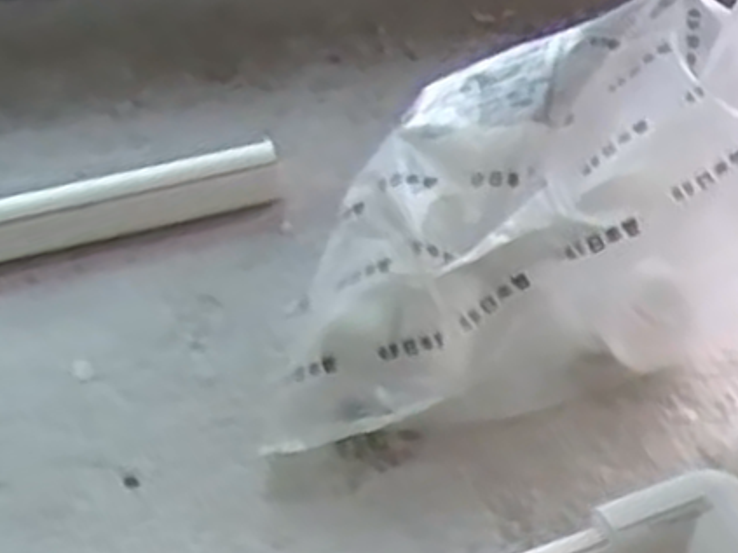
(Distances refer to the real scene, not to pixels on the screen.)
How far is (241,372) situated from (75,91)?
0.232m

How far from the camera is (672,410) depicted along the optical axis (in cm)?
45.8

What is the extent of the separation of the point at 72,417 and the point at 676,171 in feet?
0.788

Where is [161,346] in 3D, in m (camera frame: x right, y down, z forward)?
(-0.079, 0.027, 0.528)

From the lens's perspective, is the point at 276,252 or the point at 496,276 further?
the point at 276,252

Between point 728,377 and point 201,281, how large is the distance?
214 millimetres

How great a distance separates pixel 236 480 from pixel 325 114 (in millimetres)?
225

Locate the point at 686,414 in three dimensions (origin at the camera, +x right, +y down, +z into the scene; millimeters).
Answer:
(111, 48, 456)

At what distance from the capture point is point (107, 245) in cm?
57.4

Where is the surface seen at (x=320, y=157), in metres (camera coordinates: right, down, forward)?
(-0.022, -0.053, 0.602)

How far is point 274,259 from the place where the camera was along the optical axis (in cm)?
55.1

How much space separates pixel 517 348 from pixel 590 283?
0.033 meters

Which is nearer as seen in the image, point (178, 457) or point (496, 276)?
point (496, 276)

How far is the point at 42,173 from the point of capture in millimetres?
645

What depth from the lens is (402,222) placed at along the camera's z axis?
464mm

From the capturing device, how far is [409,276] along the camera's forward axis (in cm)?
45.3

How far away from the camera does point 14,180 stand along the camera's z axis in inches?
25.41

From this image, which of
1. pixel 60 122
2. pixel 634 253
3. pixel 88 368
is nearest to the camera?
pixel 634 253

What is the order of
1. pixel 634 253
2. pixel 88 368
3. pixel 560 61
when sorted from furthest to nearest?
pixel 88 368 > pixel 560 61 > pixel 634 253

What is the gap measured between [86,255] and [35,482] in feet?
0.390

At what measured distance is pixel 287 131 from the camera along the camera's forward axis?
2.032ft

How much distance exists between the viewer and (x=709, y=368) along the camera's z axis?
469mm
